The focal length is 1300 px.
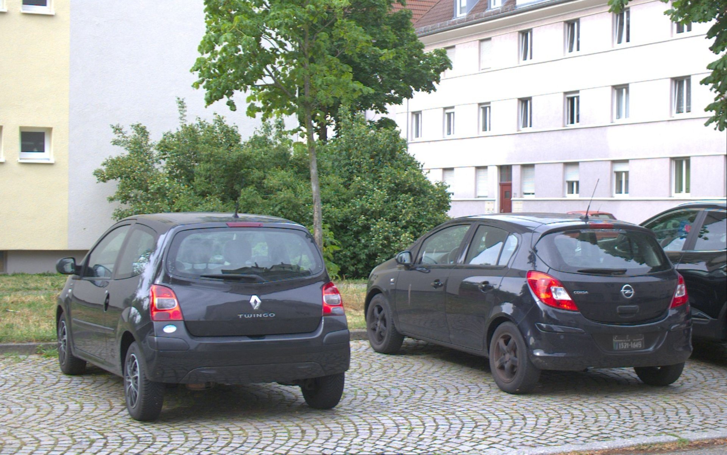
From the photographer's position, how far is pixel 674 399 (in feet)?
35.7

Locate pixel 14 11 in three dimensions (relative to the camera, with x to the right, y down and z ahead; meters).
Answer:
(-6.43, -3.88, 24.03)

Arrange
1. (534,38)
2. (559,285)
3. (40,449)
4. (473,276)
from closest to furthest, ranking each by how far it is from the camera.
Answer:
(40,449) < (559,285) < (473,276) < (534,38)

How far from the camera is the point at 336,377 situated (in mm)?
9512

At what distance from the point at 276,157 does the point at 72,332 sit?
10.6m

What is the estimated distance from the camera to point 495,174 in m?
61.9

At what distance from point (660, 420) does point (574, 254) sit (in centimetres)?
160

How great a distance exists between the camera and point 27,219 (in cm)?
2425

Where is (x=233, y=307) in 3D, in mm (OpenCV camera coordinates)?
(-906, 594, 9178)

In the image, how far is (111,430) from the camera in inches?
357

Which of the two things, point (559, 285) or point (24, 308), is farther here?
point (24, 308)

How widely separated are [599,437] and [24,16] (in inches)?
697

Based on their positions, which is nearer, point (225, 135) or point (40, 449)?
point (40, 449)

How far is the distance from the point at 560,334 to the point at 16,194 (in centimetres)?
1604

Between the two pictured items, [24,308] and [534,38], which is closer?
[24,308]

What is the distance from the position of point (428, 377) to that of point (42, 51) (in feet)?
48.5

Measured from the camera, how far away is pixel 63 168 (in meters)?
24.5

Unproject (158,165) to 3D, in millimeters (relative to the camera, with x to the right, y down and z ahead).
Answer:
(-3688, -1041, 23625)

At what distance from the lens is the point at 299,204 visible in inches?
892

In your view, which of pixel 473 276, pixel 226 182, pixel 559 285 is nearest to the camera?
pixel 559 285

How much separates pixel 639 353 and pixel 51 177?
16.2 meters

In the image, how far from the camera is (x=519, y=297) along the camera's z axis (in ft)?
35.5

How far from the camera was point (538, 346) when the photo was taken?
34.5ft
